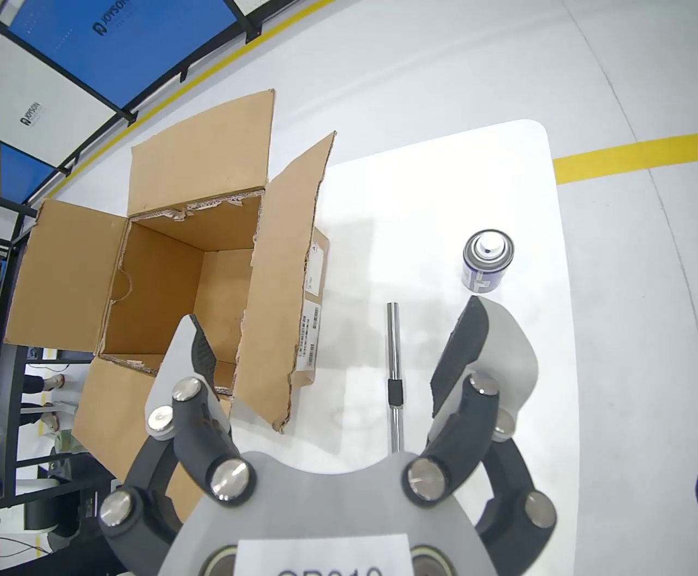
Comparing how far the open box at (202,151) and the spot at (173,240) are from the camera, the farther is the spot at (173,240).
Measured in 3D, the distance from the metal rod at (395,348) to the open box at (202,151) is 37 cm.
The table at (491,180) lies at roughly 35 cm from the camera.
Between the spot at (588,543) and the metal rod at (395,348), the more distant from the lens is the spot at (588,543).
